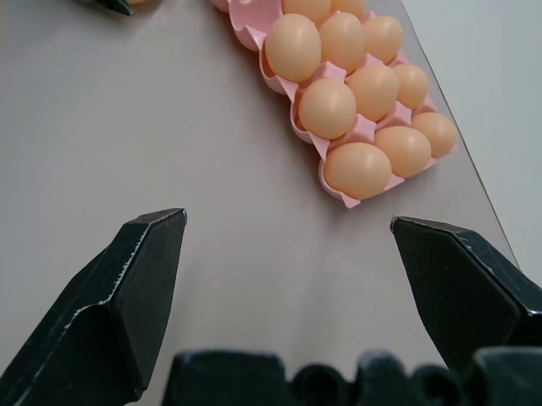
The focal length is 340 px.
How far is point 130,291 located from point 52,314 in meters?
0.01

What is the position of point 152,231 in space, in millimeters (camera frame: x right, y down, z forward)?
(-25, 6, 74)

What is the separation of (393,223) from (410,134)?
0.16m

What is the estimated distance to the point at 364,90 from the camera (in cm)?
23.6

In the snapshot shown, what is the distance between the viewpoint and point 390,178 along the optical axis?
0.24m

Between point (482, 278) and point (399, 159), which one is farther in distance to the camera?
point (399, 159)

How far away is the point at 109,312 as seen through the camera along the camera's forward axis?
0.185ft

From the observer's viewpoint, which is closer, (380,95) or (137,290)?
(137,290)

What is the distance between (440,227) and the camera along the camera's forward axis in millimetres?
80

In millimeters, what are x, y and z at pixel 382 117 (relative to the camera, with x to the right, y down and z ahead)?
(89, -66, 256)

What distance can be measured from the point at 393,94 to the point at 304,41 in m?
0.08

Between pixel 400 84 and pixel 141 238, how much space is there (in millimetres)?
246

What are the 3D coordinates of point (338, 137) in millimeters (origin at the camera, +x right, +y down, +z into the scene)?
(49, -44, 226)

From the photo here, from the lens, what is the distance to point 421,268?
8.6 cm

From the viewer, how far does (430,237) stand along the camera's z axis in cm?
8.1

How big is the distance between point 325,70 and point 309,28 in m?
0.03

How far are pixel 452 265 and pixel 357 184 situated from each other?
0.498ft

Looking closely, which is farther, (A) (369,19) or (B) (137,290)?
(A) (369,19)

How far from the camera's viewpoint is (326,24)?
0.775 ft

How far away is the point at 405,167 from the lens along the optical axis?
240 mm

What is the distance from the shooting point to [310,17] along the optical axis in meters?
0.25
